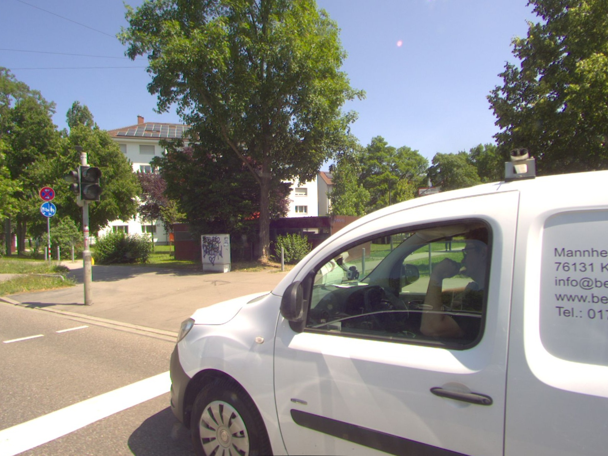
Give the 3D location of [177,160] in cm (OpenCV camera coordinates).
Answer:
(-553, -286, 1630)

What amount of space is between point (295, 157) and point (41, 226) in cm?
2419

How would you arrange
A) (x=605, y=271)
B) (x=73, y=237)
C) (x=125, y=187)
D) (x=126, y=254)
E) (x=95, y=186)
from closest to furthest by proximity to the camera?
(x=605, y=271), (x=95, y=186), (x=126, y=254), (x=73, y=237), (x=125, y=187)

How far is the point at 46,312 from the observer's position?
7.80 m

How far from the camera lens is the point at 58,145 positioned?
34.0 meters

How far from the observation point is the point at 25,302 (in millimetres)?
8902

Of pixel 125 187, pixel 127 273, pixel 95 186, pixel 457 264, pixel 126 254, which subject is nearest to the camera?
pixel 457 264

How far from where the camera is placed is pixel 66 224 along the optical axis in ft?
83.7

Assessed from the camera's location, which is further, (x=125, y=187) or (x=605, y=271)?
(x=125, y=187)

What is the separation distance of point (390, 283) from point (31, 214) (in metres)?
40.0

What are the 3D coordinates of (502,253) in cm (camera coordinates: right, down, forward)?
(93, 12, 176)

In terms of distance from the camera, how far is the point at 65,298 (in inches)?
368

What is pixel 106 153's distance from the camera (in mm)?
28808

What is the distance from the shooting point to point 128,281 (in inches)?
466

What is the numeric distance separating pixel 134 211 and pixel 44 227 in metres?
6.71

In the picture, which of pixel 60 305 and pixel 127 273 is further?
pixel 127 273

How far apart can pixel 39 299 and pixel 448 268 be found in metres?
10.7

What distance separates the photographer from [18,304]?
28.9 ft

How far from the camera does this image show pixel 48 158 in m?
35.3

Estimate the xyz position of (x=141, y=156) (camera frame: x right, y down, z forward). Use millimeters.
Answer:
(-22367, -9465, 51165)

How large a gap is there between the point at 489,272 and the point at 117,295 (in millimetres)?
9518

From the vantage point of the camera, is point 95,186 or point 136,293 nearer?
point 95,186

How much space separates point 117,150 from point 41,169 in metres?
8.11
